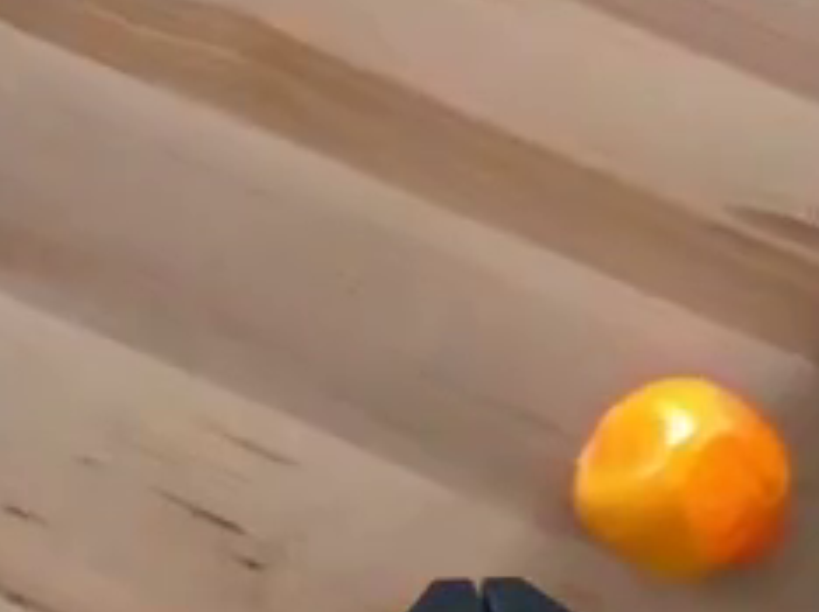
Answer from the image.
[request] Does the small round orange-yellow toy fruit located at (x=687, y=463) come in narrower than 1cm? Answer yes or no.
[reply] no
[request] Which direction must the small round orange-yellow toy fruit located at (x=687, y=463) be moved, horizontally, to be centred in the photograph?
[reply] left
